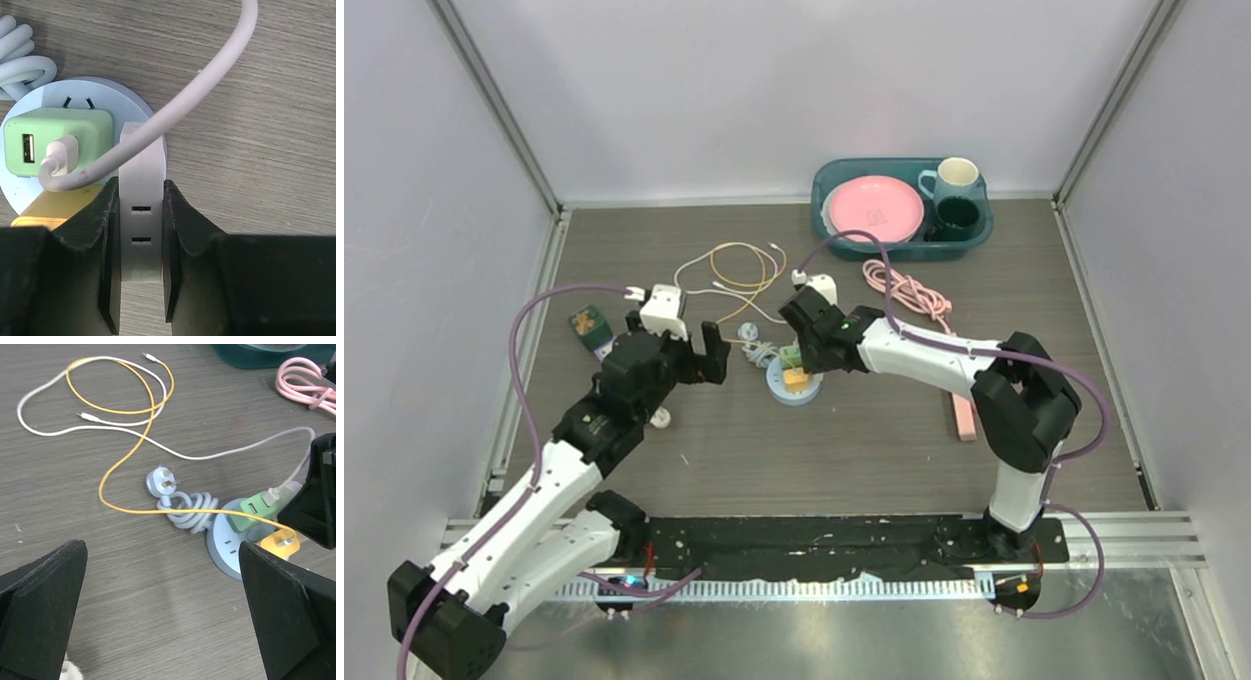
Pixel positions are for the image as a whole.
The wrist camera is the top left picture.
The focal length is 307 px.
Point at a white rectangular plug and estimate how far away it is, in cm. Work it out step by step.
Location: (142, 158)
Endpoints: (120, 209), (162, 209)
Size in pixels = 162 - 120 = 42 px
Physical size ≈ 1.6 cm
Depth = focal length * physical size / size in pixels = 307 * 1.6 / 42 = 11.7 cm
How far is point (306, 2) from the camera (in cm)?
17.2
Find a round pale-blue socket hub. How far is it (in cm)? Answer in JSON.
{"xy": [108, 96], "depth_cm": 16.0}
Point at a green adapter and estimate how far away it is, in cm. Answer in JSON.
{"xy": [59, 130], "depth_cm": 12.1}
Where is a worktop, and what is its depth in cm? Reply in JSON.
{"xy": [304, 80], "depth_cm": 18.3}
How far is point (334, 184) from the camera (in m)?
0.200
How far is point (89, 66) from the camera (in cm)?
18.8
